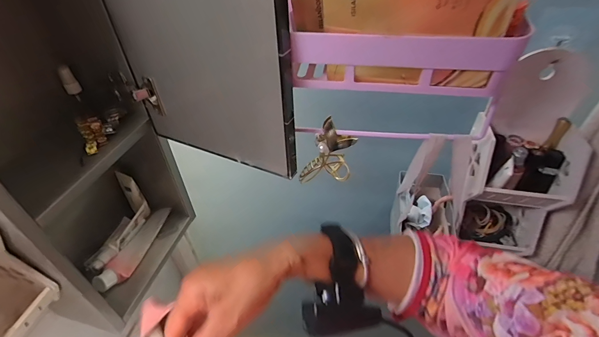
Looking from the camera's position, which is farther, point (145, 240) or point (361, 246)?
point (145, 240)

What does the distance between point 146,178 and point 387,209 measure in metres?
0.47

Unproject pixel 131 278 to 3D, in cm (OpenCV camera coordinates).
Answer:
(-29.5, 19.3, 57.0)

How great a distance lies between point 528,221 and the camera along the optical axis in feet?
1.67

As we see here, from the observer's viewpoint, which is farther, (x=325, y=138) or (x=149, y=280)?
(x=149, y=280)

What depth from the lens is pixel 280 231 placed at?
2.351ft

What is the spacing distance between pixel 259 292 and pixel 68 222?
0.59 meters

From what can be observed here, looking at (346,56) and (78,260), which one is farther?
(78,260)

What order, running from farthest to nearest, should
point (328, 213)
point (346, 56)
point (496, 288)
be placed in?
point (328, 213)
point (346, 56)
point (496, 288)

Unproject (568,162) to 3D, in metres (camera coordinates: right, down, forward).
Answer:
(0.343, -0.007, 0.416)

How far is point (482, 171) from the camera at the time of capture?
17.22 inches

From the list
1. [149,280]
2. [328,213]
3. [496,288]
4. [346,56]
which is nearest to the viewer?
[496,288]

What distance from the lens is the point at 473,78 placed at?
326 millimetres

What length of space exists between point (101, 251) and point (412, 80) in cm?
57.9

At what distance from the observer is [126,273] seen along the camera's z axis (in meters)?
0.56

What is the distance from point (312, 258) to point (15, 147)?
574 mm

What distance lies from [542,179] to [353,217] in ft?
1.05

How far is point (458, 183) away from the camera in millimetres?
465

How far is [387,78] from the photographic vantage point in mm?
354

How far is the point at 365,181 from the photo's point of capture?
0.60 metres

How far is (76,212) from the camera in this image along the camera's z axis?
673 millimetres

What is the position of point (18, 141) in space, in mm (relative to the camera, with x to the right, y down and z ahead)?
(-478, -46, 555)

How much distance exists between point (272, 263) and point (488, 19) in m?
0.28
